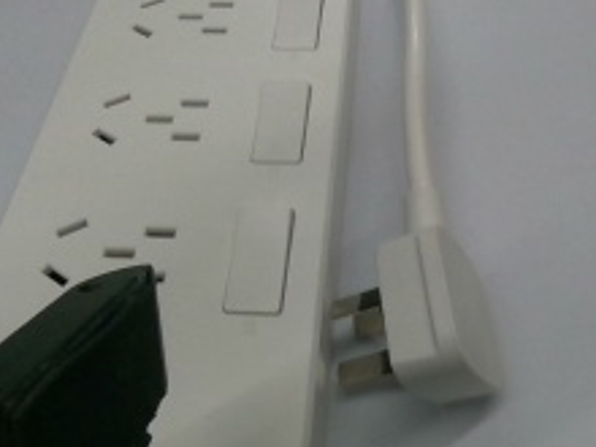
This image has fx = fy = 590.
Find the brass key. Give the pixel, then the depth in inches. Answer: The camera can't see the brass key from here.
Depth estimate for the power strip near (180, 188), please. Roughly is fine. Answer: 6 in
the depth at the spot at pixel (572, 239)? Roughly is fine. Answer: 7 in
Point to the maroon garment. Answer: No maroon garment in view, so I can't say.
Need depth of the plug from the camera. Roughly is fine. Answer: 5 in
